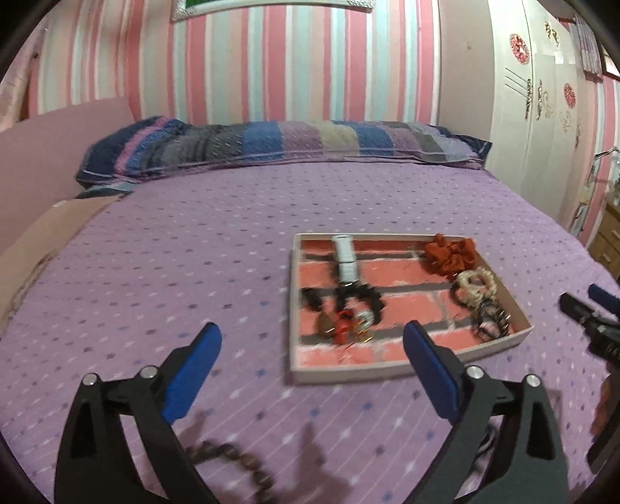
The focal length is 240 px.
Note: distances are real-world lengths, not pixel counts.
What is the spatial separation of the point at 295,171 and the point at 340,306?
63.8 cm

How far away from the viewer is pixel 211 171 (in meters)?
0.874

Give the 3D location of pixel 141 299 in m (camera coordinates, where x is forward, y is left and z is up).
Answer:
(0.310, 0.271, -0.072)

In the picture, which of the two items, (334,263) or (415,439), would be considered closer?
(415,439)

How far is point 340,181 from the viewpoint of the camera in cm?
73.8

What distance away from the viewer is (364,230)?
472mm

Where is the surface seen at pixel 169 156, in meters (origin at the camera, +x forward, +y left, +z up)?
(0.866, 0.627, 0.439)

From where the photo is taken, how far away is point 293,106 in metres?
1.348

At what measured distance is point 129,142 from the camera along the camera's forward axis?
0.893 metres

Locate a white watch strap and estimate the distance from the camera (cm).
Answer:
[346, 259], 34.2 cm

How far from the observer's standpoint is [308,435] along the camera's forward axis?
0.174 metres

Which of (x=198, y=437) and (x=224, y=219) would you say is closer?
(x=198, y=437)

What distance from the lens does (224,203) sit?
1.972 feet

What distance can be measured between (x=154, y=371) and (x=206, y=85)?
1.730 m

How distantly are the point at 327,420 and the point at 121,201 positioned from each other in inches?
37.06

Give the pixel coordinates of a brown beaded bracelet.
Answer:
(230, 456)

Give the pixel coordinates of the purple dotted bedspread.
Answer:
(194,240)

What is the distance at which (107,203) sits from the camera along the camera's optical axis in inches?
25.25

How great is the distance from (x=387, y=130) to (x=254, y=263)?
993 millimetres

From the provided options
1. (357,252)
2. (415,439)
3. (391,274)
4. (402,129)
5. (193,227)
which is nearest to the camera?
(415,439)
